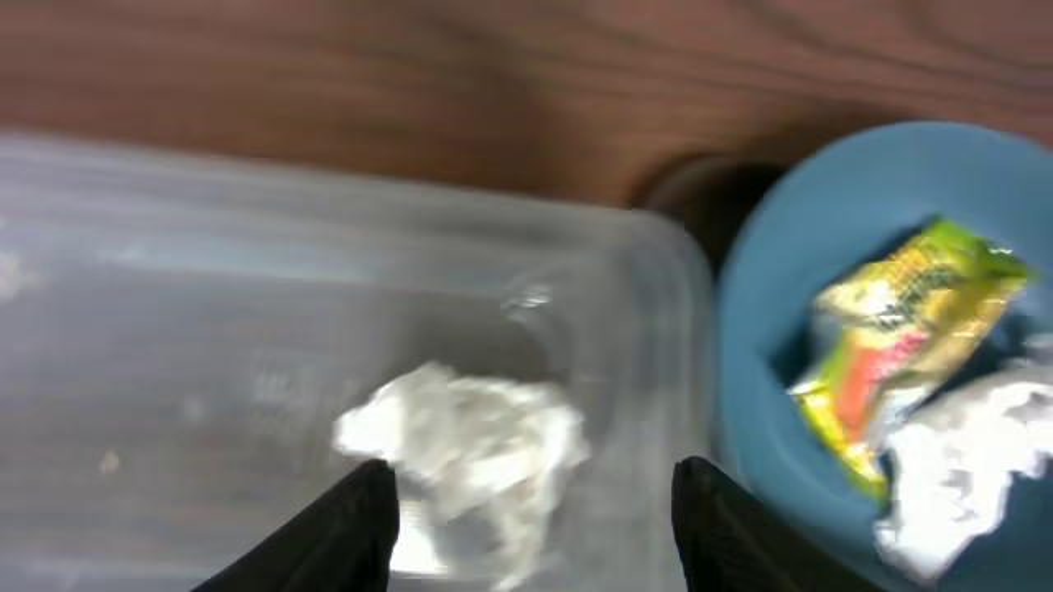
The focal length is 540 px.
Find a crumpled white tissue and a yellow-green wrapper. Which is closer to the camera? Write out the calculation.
Crumpled white tissue: at (469, 443), depth ~ 17.6 cm
Yellow-green wrapper: at (897, 336), depth ~ 22.8 cm
Depths: 17.6 < 22.8
Closer: crumpled white tissue
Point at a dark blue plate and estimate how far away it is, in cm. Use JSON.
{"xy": [765, 344], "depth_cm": 23.6}
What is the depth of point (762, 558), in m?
0.062
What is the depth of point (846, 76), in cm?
27.0
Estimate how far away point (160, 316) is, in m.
0.214
